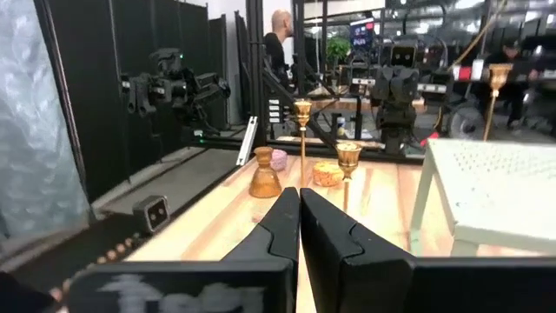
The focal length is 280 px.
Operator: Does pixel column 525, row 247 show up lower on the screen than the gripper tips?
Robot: Yes.
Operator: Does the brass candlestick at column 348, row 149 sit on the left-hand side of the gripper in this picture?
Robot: no
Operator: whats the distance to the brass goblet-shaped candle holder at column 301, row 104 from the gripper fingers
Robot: 35.5 centimetres away.
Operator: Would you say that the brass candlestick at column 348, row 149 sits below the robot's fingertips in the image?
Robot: No.
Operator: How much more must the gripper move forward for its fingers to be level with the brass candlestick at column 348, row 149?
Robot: 22.4 centimetres forward.
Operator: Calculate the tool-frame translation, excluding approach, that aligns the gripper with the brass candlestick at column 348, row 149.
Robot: It's 7.6 centimetres right and 5.5 centimetres down in the gripper's frame.
